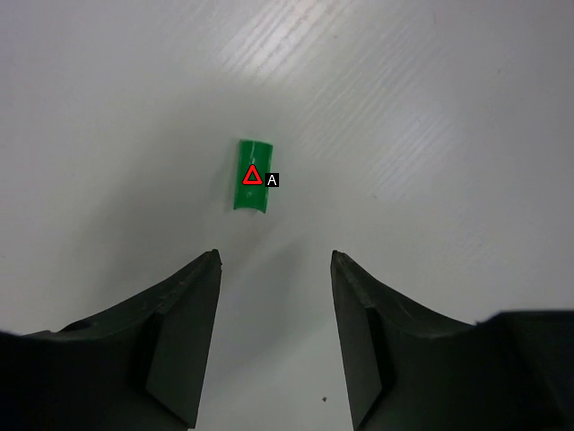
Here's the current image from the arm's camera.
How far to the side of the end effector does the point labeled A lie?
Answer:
Roughly 0.4 inches to the left for the point labeled A.
